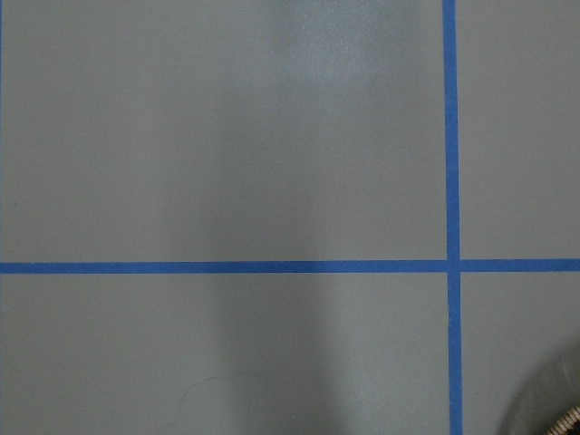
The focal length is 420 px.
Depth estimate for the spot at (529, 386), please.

32.9 cm

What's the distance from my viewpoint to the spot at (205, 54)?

35.8 cm

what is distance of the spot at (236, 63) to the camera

35.5 cm

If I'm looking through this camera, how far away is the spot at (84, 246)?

36.8 cm

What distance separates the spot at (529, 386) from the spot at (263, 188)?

26.5 cm

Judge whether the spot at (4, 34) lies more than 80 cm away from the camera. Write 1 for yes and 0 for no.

0

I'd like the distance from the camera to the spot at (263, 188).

35.2 cm

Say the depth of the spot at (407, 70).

34.0 cm

